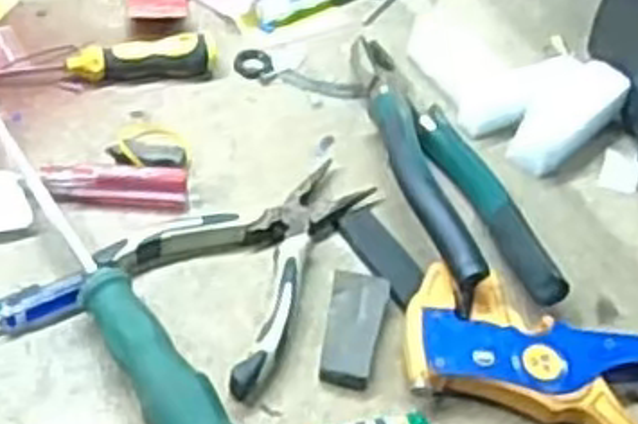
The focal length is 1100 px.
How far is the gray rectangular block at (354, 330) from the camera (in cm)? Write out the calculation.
Edges: (364, 273), (345, 389)
Actual span across the line of sight ≈ 5.6 cm
Span in pixels = √((364 − 345)² + (389 − 273)²) = 118 px
Distance = focal length × actual span ÷ span in pixels = 1100 × 5.6 ÷ 118 = 52.2 cm
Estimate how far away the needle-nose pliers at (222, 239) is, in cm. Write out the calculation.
Edges: (112, 265), (374, 189)
Actual span across the line of sight ≈ 13.8 cm
Span in pixels = √((374 − 112)² + (265 − 189)²) = 273 px
Distance = focal length × actual span ÷ span in pixels = 1100 × 13.8 ÷ 273 = 55.6 cm
